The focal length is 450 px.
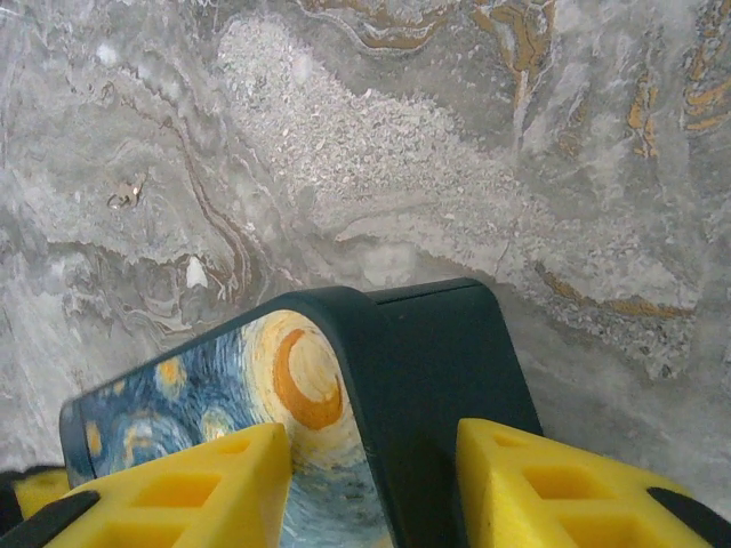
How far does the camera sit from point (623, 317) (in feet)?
0.387

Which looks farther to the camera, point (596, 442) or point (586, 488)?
point (596, 442)

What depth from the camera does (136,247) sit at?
0.293 meters

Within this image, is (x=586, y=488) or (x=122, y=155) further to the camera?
(x=122, y=155)

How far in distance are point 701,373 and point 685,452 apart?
0.021 m

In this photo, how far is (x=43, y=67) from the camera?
0.378m

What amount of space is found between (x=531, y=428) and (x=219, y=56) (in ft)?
0.713

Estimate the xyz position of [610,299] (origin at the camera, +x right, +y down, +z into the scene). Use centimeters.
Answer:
(6.5, 0.7, 11.9)

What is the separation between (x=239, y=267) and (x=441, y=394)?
15.0 centimetres

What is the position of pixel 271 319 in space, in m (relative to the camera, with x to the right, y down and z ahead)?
(-0.020, 0.009, 0.092)

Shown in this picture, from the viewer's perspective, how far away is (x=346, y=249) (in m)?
0.178

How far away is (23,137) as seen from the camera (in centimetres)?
42.6

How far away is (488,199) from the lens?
0.140 m

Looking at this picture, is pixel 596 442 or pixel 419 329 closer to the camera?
pixel 419 329

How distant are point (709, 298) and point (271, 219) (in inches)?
6.44

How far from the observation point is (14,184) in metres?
0.455

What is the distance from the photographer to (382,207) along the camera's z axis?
0.166 m
